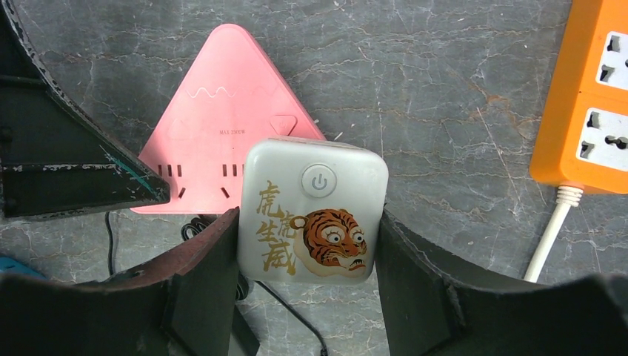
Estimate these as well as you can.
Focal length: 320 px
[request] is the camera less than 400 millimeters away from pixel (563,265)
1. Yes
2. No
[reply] 1.
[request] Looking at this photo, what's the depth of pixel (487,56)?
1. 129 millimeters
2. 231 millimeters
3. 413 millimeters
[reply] 2.
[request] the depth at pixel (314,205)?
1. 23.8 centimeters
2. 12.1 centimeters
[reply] 2.
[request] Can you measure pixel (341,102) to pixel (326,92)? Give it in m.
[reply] 0.013 meters
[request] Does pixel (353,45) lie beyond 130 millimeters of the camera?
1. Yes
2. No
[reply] 1.
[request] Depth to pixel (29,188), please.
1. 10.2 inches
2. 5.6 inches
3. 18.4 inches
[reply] 2.
